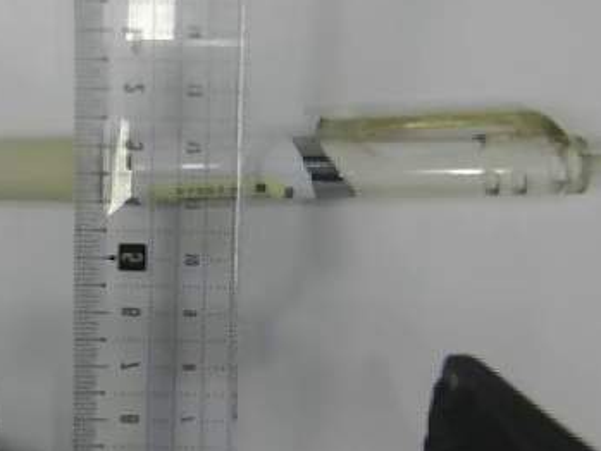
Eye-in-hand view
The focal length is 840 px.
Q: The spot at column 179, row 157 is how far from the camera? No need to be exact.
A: About 15cm.
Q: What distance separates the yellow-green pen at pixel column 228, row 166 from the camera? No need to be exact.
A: About 15cm.
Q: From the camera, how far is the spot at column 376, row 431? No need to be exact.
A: About 17cm.
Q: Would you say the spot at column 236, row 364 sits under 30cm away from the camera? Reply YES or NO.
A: YES.
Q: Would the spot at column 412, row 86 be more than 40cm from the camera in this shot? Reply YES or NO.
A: NO.
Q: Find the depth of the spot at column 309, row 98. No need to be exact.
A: About 16cm.
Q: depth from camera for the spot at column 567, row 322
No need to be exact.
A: About 17cm.
